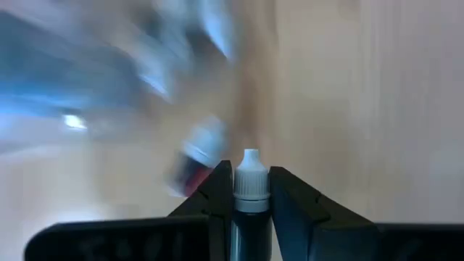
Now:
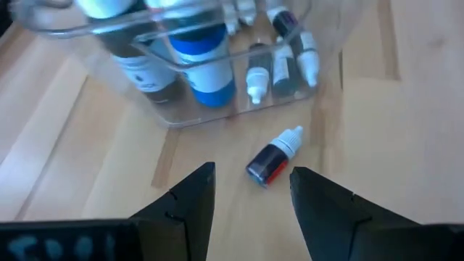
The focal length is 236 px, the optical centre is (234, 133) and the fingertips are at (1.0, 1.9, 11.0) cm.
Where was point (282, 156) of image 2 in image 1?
[199, 168]
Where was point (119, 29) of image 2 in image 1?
out of view
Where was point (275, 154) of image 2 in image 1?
[191, 168]
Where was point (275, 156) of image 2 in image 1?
[192, 169]
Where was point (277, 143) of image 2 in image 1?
[190, 152]
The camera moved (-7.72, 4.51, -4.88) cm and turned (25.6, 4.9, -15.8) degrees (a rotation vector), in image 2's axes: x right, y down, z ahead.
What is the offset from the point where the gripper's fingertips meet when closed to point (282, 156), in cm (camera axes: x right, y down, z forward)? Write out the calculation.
Same point in image 1: (199, 168)
Lens distortion: small
Corrected for the turn = (199, 168) rotated by (-25.6, -4.9, 15.8) degrees = (143, 275)
Parallax in x = 143 - 282 = -139 px
Pixels from centre = 143 - 234 = -91 px
Depth = (focal length * move right - pixels from centre * move ahead) / parallax = (236 * (-7.72) - (-91) * (-4.88)) / (-139) = (-1821.92 - 444.08) / (-139) = -2266 / (-139) = 16.3 cm
Right of the camera = (x - centre x) * depth / focal length = (282 - 234) * 16.3 / 236 = 3.3 cm
Down from the camera = (y - centre y) * depth / focal length = (156 - 133) * 16.3 / 236 = 1.6 cm
From the fingertips = (right, down, depth) - fingertips = (3.3, 1.6, 16.3) - (1.0, 1.9, 11.0) = (2.3, -0.3, 5.3) cm
Between the fingers? no
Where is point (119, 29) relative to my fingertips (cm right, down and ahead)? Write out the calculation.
Same point in image 1: out of view, so can't triangulate
Depth by eye: about 12.0 cm
Right of the camera = (x - centre x) * depth / focal length = (119 - 234) * 12.0 / 236 = -5.8 cm
Down from the camera = (y - centre y) * depth / focal length = (29 - 133) * 12.0 / 236 = -5.3 cm
From the fingertips = (right, down, depth) - fingertips = (-5.8, -5.3, 12.0) - (1.0, 1.9, 11.0) = (-6.8, -7.2, 1.0) cm
Between the fingers? no
